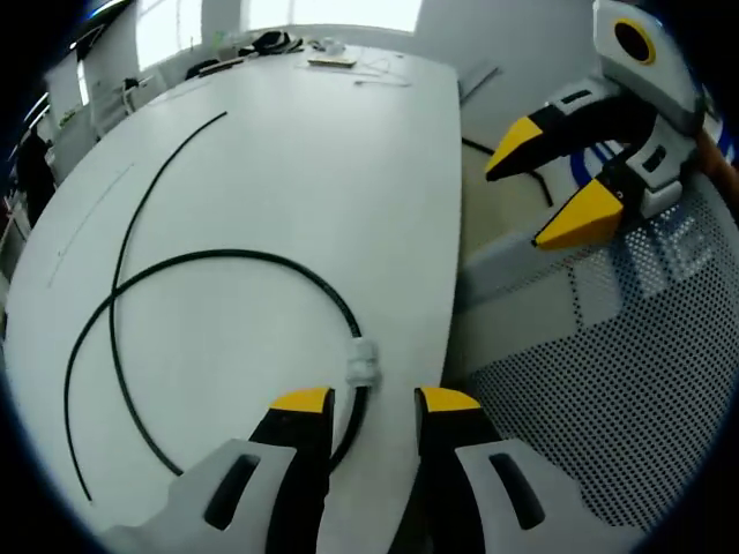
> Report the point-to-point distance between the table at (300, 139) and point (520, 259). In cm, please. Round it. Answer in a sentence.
The real-world distance between the table at (300, 139) and point (520, 259) is approximately 31 cm.
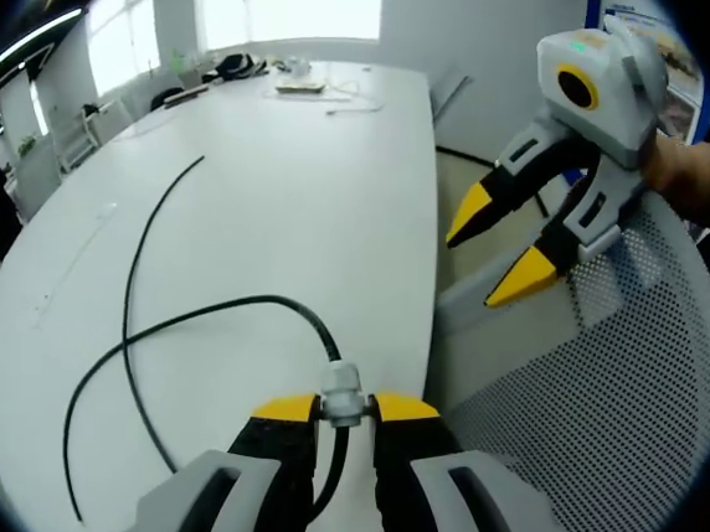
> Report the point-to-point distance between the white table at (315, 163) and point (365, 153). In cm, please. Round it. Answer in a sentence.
The real-world distance between the white table at (315, 163) and point (365, 153) is approximately 10 cm.
